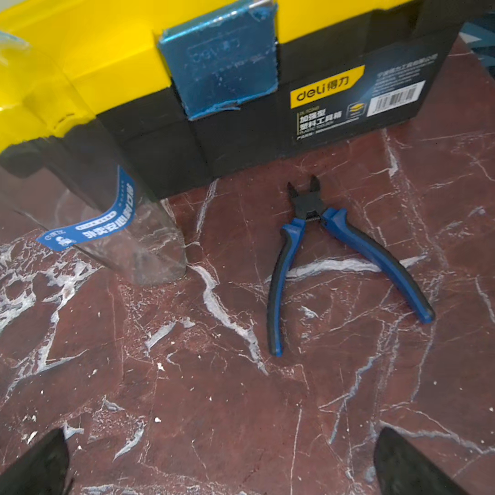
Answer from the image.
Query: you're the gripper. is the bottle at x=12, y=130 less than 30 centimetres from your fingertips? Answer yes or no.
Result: yes
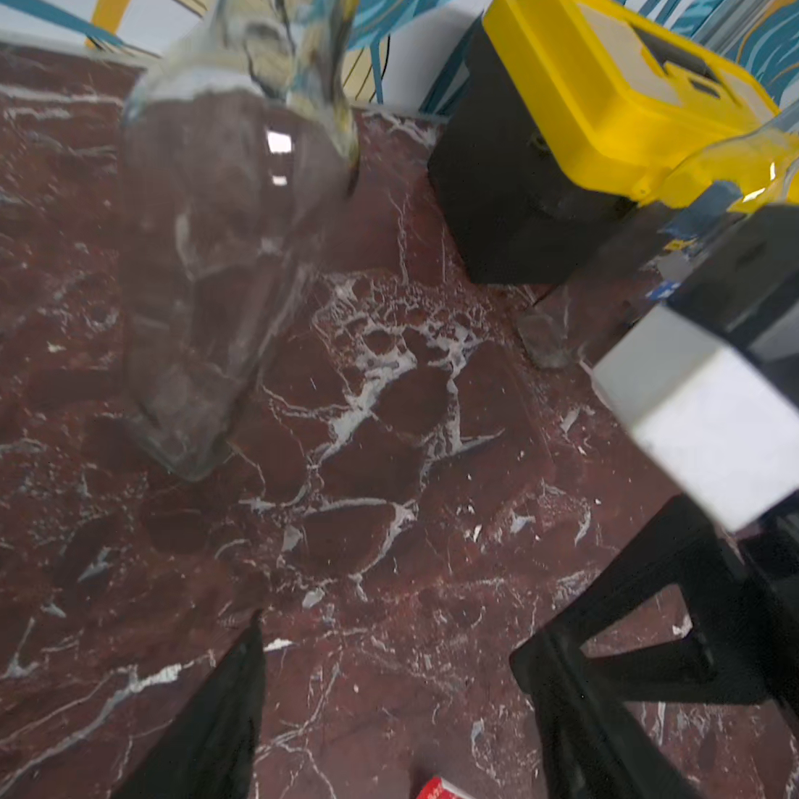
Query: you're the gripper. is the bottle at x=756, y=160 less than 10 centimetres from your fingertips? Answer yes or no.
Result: no
